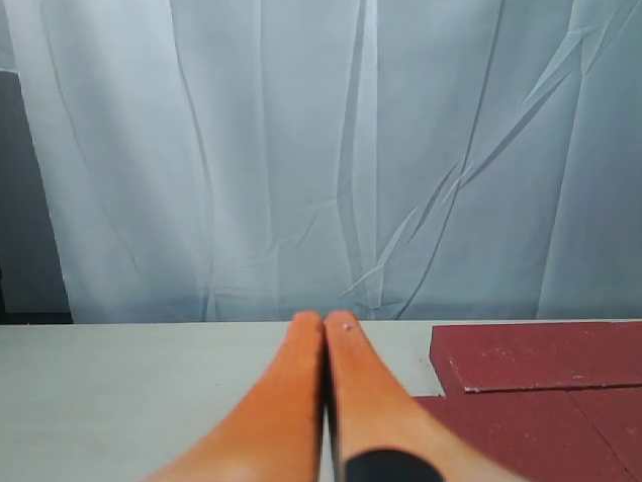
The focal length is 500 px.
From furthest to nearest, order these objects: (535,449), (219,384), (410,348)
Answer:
(410,348)
(219,384)
(535,449)

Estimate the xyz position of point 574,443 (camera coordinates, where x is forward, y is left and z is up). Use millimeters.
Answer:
(487, -241, -191)

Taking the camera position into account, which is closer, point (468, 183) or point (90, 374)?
point (90, 374)

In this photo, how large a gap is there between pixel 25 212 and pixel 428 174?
56.4 cm

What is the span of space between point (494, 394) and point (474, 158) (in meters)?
0.309

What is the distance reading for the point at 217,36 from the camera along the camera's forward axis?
60.3 cm

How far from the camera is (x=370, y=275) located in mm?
748

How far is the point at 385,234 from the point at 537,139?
24.1 cm

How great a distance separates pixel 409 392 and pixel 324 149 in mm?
327

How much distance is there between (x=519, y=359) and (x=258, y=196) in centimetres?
38.9

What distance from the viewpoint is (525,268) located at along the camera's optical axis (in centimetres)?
75.1

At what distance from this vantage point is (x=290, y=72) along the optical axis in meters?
0.623

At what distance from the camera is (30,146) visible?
2.175 ft

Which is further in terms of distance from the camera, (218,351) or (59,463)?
(218,351)

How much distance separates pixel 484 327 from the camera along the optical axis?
661 mm

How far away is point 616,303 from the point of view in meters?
0.777

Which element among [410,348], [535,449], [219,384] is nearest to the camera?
[535,449]

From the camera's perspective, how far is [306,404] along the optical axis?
79mm

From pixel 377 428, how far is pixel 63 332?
28.67 inches

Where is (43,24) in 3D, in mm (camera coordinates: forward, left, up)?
(591, 333, 259)

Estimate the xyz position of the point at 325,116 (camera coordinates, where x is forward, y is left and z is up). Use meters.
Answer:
(0.649, -0.005, 0.163)

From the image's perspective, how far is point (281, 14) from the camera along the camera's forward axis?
59.4 cm
